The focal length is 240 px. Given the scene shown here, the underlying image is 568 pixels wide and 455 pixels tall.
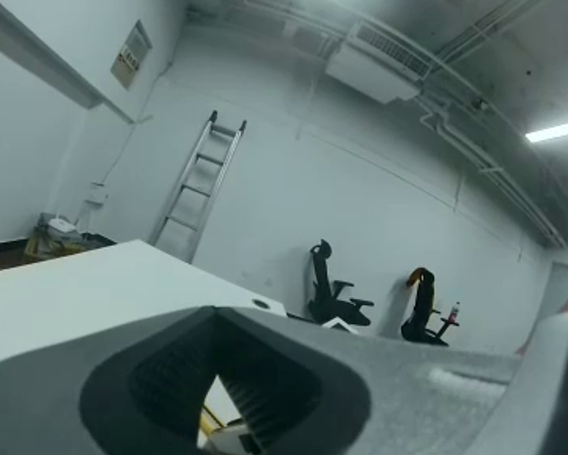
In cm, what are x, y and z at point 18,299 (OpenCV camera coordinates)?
(-43.3, 15.3, 24.4)

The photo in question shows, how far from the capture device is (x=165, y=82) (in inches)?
89.05

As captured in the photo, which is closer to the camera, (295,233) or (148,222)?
(148,222)

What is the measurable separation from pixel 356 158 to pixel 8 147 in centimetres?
344.9

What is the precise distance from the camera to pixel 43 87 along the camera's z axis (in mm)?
866

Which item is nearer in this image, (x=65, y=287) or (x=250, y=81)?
(x=65, y=287)

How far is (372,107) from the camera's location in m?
3.014

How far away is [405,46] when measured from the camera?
201.0 centimetres

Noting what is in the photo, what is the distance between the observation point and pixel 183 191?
7.950 feet

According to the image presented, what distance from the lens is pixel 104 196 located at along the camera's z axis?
2.079m

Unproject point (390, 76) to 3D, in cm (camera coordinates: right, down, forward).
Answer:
(125.8, -156.3, 229.9)

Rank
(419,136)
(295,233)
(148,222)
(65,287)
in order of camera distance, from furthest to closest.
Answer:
(419,136) → (295,233) → (148,222) → (65,287)

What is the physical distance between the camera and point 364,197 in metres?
3.039

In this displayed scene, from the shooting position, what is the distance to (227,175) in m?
2.559

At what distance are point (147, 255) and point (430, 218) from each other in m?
3.670

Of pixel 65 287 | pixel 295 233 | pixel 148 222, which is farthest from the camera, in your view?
pixel 295 233

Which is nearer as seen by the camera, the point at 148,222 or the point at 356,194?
the point at 148,222

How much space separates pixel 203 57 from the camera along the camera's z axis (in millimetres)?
2361

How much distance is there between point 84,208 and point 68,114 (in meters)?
1.053

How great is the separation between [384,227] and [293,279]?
135.2cm

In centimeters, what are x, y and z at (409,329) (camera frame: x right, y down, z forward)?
(162.1, 129.9, 297.9)

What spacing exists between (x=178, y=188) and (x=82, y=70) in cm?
145.4

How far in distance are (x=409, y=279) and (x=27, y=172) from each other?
4.149 meters
